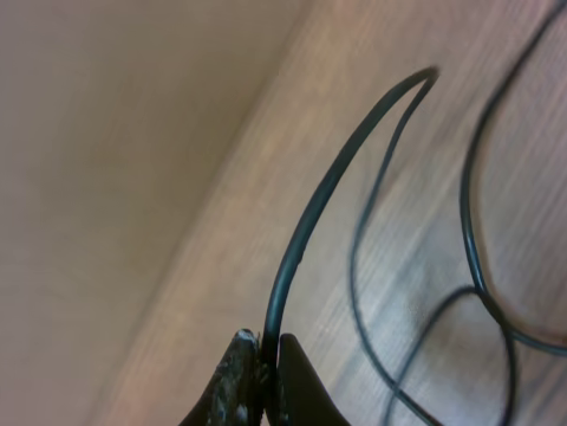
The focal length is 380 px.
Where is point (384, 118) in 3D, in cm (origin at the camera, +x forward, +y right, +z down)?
(27.4, 7.2, -6.7)

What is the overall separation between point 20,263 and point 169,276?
12.3cm

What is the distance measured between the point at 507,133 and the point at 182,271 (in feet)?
0.863

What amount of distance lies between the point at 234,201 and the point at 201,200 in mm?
32

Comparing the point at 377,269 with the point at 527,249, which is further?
the point at 377,269

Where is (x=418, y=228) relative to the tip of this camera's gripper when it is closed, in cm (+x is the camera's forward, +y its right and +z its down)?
(15.4, 8.9, -2.4)

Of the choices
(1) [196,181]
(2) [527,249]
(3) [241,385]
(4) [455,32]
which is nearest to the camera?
(3) [241,385]

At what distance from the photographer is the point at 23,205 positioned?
0.218 m

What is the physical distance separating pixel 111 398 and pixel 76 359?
0.067 meters

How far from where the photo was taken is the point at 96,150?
0.239 meters

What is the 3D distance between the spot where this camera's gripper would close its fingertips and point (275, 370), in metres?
0.020

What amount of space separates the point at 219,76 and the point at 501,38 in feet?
0.639

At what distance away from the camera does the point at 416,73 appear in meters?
0.270

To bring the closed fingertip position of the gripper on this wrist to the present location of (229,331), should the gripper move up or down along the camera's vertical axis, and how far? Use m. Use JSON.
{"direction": "down", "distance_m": 0.058}

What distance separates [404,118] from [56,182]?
0.230 meters

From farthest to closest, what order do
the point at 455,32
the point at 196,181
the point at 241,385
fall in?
the point at 196,181 > the point at 455,32 > the point at 241,385

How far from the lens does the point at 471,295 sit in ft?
0.746

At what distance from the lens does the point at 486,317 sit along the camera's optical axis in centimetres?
22.2

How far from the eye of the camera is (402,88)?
0.273 metres

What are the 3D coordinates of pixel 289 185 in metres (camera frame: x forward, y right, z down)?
(0.299, 0.005, -0.022)

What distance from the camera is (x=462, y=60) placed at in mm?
258

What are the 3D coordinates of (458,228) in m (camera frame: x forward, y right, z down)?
(0.238, 0.108, 0.010)

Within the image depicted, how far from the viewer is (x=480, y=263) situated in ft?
0.750

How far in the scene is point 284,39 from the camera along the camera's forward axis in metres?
0.326

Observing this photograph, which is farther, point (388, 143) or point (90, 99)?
point (388, 143)

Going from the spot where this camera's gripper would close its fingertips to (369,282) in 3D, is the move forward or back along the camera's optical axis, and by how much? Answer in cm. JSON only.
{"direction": "forward", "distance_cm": 16.1}

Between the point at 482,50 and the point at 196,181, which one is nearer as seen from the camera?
the point at 482,50
